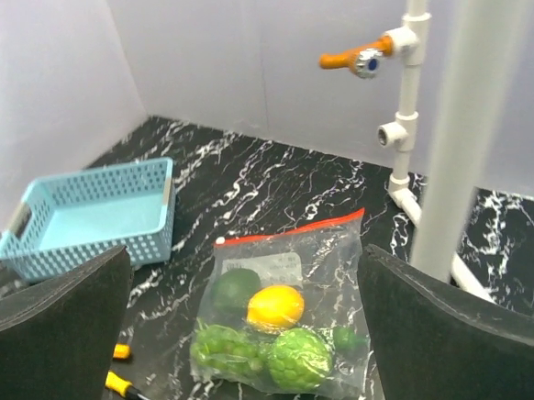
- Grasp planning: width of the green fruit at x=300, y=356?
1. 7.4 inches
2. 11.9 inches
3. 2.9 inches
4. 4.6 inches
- 3
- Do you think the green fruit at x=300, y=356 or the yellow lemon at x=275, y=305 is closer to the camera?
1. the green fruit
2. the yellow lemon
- 1
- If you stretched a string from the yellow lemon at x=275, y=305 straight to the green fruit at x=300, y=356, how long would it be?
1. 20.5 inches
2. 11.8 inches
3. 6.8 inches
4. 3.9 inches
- 4
